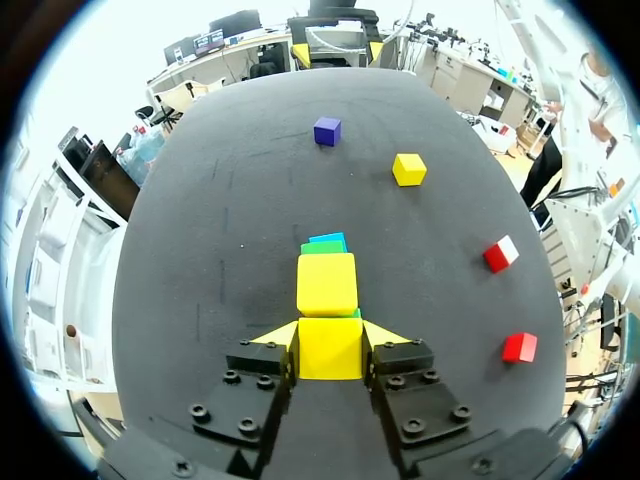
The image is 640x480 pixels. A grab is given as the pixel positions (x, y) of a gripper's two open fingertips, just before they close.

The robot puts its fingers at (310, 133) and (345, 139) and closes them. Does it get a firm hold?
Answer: Yes

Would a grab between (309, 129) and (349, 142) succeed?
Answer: Yes

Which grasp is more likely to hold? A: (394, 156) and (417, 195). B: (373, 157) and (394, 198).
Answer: A

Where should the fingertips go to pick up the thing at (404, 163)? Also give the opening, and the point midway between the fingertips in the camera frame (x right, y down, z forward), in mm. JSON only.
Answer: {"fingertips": [[379, 170], [431, 176]], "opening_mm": 73, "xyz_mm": [99, -93, 250]}

